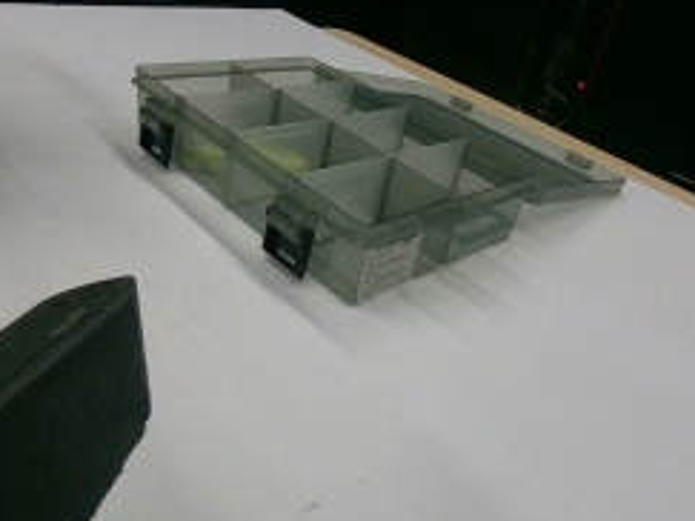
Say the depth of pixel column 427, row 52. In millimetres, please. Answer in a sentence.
The camera is separated from pixel column 427, row 52 by 1881 millimetres.
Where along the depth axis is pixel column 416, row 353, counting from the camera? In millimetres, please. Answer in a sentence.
The camera is separated from pixel column 416, row 353 by 252 millimetres.
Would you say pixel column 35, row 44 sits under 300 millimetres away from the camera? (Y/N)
N
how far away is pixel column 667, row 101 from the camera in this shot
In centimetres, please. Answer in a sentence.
The range from the camera to pixel column 667, row 101 is 157.1 centimetres.
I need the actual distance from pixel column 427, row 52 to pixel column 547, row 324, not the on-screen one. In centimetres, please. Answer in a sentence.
In the real scene, pixel column 427, row 52 and pixel column 547, row 324 are separated by 173.6 centimetres, point to point.
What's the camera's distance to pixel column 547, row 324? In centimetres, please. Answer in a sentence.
The z-distance from the camera to pixel column 547, row 324 is 28.3 centimetres.
